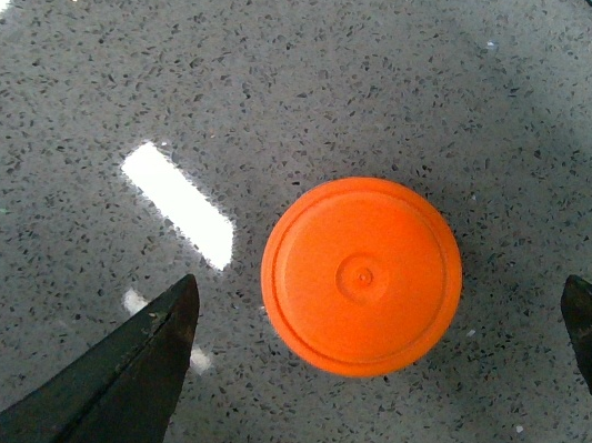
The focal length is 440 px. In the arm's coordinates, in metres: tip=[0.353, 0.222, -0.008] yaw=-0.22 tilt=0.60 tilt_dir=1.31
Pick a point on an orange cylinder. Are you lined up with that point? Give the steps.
Orange cylinder: pixel (362, 275)
Spot straight below the gripper: (369, 286)
Error right in the picture ≈ -0.002 m
Error up in the picture ≈ 0.003 m
Picture right, in the arm's axes = (cos(yaw), sin(yaw)) = (cos(-0.22), sin(-0.22)) = (0.976, -0.218)
Picture up, in the arm's axes = (-sin(yaw), cos(yaw)) = (0.218, 0.976)
Move = error right × picture right + error up × picture up = -0.002 × (0.976, -0.218) + 0.003 × (0.218, 0.976) = (-0.001, 0.003) m
Goal = tip + move = (0.353, 0.222) + (-0.001, 0.003) = (0.352, 0.225) m
Distance to move = √((-0.001)² + 0.003²) = 0.003 m
Lined up (within 0.02 m)? 0.003 < 0.02, so yes
